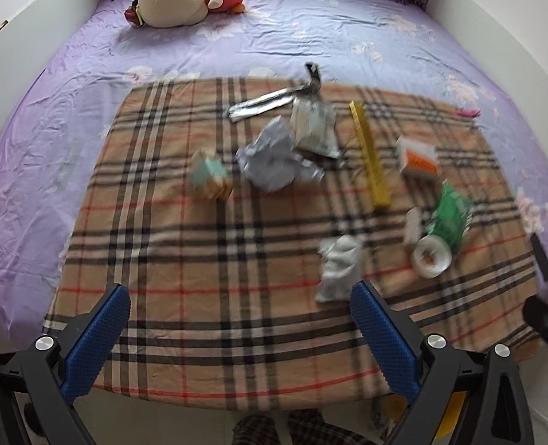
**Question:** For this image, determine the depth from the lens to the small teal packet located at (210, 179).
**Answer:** about 23.4 cm

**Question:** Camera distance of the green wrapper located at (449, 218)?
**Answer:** about 25.4 cm

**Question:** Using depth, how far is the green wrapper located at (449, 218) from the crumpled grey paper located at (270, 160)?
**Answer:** about 20.4 cm

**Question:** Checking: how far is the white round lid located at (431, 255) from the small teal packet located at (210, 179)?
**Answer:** about 22.7 cm

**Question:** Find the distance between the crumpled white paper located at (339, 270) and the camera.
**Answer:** about 21.1 cm

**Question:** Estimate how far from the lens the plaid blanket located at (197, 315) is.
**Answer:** about 20.3 cm

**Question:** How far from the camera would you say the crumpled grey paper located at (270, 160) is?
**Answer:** about 24.2 cm

